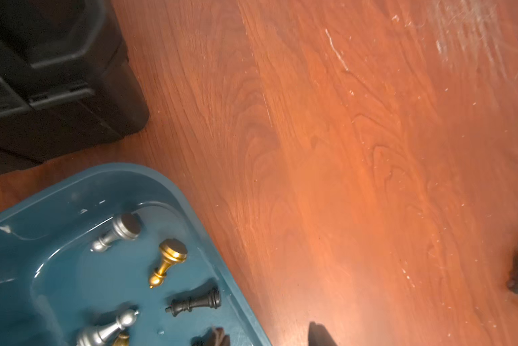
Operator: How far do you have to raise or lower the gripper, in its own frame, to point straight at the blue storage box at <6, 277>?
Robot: 35 millimeters down
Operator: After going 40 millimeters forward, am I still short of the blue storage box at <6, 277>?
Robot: Yes
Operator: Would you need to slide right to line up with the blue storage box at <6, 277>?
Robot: No
